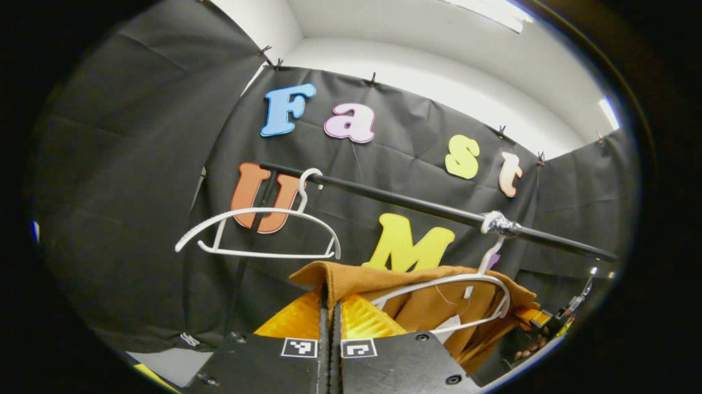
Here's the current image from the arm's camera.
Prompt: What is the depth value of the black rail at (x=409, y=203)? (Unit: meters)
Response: The black rail at (x=409, y=203) appears at a camera distance of 0.251 meters.

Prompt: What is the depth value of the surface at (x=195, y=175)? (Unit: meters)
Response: The surface at (x=195, y=175) appears at a camera distance of 0.670 meters.

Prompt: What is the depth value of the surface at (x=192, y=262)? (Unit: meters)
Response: The surface at (x=192, y=262) appears at a camera distance of 0.669 meters.

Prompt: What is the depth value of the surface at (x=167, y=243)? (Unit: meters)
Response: The surface at (x=167, y=243) appears at a camera distance of 0.554 meters.

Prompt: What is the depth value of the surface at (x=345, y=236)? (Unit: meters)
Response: The surface at (x=345, y=236) appears at a camera distance of 0.723 meters.

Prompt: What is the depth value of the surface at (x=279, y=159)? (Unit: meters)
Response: The surface at (x=279, y=159) appears at a camera distance of 0.787 meters.

